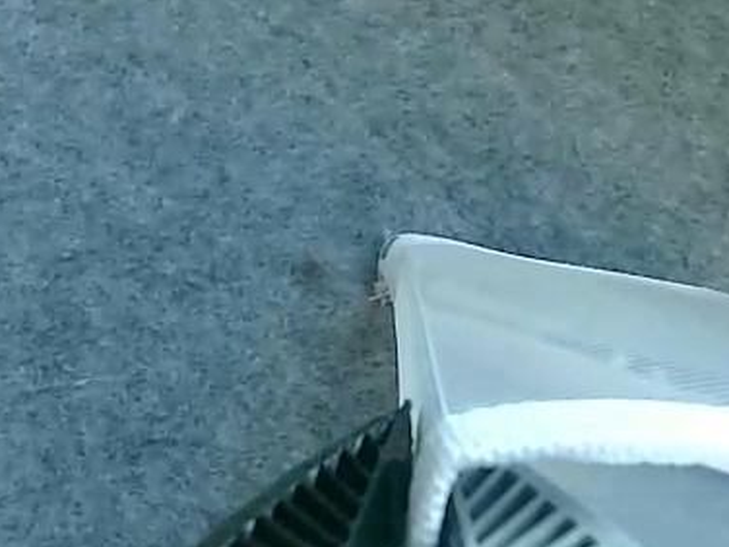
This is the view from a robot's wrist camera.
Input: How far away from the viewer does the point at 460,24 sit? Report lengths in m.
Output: Maybe 0.352 metres.
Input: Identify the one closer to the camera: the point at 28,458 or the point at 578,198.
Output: I'd say the point at 28,458.
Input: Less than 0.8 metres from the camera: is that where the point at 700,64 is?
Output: Yes
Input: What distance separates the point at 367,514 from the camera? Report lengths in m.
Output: Its depth is about 0.114 metres.
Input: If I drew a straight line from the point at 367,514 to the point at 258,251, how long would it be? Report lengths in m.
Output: Looks like 0.201 metres.
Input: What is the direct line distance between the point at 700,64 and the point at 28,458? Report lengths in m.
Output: They're about 0.287 metres apart.
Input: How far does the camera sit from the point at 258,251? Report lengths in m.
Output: 0.307 metres, roughly.
